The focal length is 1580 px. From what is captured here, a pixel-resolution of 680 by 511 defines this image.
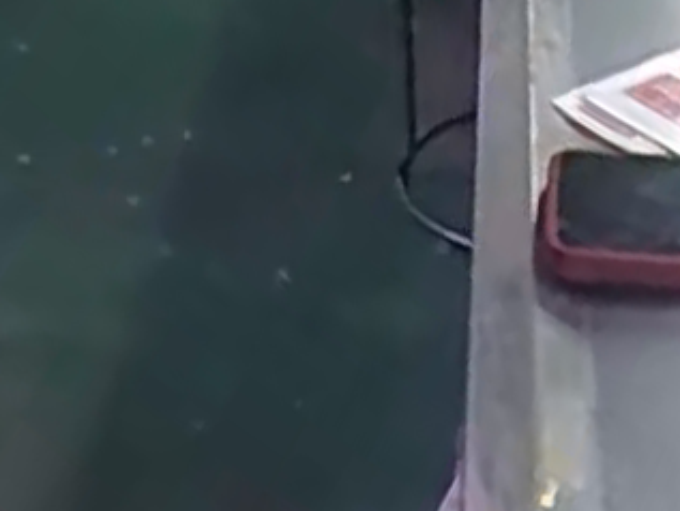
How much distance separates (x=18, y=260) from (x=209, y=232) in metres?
0.249

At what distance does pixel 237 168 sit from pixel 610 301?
1.526m

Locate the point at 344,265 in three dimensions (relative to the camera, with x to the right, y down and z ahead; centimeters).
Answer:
(0.6, 1.1, 186.4)

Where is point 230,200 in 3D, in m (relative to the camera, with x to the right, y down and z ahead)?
(-0.135, -0.068, 2.036)

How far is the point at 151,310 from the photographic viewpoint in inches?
77.50

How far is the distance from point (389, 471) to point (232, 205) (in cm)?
47.3

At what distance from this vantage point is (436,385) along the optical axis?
5.560 ft

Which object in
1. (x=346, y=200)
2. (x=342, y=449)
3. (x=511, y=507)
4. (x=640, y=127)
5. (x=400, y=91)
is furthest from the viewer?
(x=400, y=91)

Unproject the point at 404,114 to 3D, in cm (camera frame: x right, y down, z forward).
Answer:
(8.6, -18.7, 212.6)

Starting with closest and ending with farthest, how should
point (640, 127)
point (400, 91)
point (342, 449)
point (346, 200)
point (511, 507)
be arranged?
point (511, 507) < point (640, 127) < point (342, 449) < point (346, 200) < point (400, 91)

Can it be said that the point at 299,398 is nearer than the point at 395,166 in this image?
Yes

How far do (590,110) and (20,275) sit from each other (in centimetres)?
143.9

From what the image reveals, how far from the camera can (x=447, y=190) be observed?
2.049 meters

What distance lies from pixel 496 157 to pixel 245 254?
4.224ft

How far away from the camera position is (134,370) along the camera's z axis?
193.2cm

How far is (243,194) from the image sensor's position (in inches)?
80.34

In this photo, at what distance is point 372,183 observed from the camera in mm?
1947

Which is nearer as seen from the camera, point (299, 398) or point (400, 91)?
point (299, 398)

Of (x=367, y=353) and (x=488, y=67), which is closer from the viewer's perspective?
(x=488, y=67)

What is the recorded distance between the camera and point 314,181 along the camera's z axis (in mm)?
1987

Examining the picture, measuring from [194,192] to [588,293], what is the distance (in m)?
1.525

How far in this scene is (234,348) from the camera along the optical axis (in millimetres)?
1874

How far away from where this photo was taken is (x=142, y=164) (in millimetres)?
2165
